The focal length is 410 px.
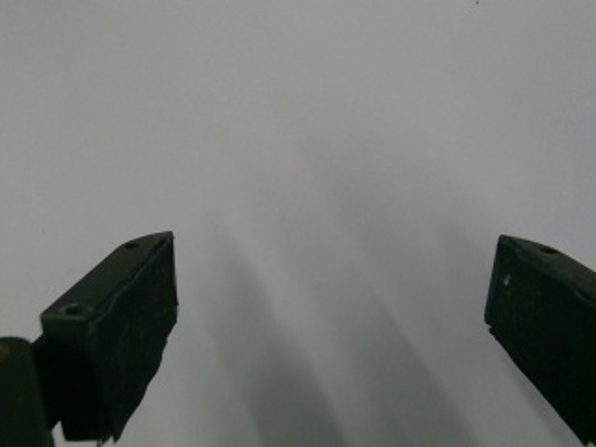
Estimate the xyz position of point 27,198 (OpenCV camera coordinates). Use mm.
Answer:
(-115, -11, 169)

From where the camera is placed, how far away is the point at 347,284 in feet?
0.493

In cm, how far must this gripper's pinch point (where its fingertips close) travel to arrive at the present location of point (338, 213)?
5.0

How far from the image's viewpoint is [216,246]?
0.521ft

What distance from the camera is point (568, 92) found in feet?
0.598

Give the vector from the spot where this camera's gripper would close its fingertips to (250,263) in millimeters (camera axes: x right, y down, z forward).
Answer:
(-25, 9, 42)

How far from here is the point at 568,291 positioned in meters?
0.079

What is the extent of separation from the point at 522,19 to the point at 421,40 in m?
0.053

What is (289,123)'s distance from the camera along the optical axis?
0.178 meters

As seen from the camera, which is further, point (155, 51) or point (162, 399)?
point (155, 51)

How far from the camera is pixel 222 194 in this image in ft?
0.549

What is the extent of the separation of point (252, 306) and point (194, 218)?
0.145 ft

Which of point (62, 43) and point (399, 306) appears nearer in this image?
point (399, 306)

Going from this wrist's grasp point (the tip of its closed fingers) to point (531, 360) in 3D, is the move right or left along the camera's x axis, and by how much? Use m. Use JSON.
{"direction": "right", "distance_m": 0.045}

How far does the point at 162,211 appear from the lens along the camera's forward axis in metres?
0.166

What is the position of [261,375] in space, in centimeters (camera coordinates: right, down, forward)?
(-1.2, 5.2, 13.8)

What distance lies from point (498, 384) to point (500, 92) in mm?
123

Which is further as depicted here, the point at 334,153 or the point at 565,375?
the point at 334,153

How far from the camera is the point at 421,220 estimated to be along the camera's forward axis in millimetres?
157

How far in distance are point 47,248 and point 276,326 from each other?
9.8 centimetres

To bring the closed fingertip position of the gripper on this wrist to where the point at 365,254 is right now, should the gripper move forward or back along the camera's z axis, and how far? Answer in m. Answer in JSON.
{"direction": "forward", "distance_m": 0.042}

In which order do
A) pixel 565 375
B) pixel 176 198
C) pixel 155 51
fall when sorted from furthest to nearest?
pixel 155 51, pixel 176 198, pixel 565 375

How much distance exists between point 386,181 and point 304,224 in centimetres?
3.8

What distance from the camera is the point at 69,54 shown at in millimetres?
204

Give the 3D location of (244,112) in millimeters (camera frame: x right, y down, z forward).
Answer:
(-24, -50, 182)

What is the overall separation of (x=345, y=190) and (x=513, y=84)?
9.4 centimetres

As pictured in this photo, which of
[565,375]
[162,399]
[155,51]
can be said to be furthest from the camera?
[155,51]
